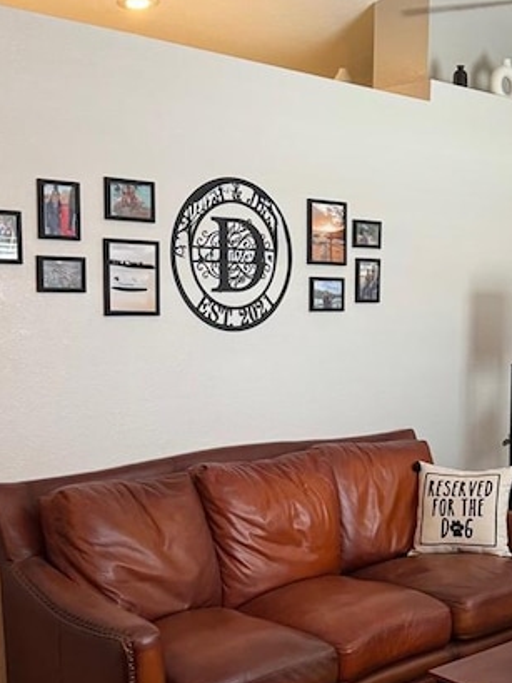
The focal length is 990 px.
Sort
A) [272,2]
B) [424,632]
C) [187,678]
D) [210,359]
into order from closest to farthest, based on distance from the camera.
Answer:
[187,678] → [424,632] → [210,359] → [272,2]

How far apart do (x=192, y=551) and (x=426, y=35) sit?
9.57 feet

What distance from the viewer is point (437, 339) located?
5.00 meters

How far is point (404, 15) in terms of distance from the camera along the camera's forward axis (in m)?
5.07

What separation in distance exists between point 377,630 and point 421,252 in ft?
7.09

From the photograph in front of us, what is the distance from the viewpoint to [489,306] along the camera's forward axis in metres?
5.25

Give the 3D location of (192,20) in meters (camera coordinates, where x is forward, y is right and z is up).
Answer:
(5.02, -0.31, 1.59)

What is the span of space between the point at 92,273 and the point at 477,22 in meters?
2.79

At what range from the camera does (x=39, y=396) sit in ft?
11.8

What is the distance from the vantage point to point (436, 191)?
4931 mm

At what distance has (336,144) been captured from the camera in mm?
4499

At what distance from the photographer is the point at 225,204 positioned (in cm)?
411

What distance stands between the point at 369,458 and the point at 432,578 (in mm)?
656

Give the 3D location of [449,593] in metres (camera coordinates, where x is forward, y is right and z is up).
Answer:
(3.65, 0.73, -0.95)

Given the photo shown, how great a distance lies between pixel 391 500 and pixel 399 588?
1.92 ft

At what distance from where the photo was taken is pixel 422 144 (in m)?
4.86

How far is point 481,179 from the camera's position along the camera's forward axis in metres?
5.13

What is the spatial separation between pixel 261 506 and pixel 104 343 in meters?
0.85

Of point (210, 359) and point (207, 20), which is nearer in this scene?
point (210, 359)

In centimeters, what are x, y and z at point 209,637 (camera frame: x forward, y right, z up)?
(314, -14, -93)

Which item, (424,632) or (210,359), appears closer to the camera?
(424,632)

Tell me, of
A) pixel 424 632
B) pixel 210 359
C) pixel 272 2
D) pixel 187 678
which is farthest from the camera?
pixel 272 2

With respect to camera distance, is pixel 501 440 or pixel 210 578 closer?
pixel 210 578
